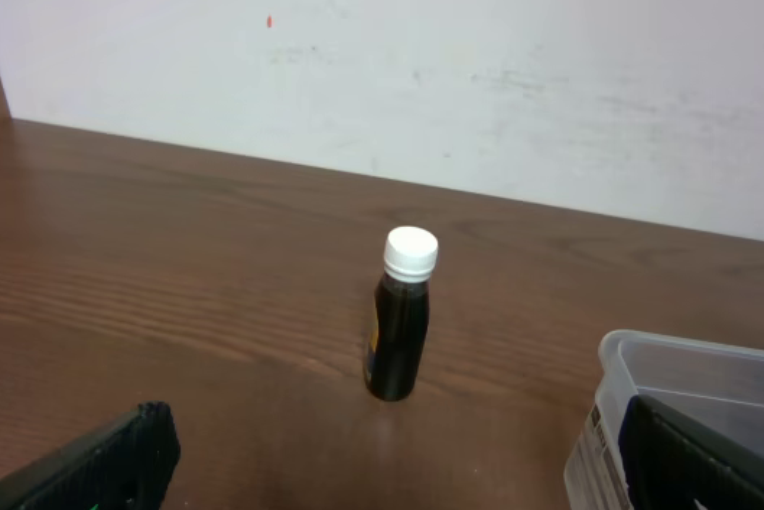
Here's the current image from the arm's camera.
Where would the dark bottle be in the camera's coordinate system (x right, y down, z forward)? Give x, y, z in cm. (1.2, -0.4, 26.0)
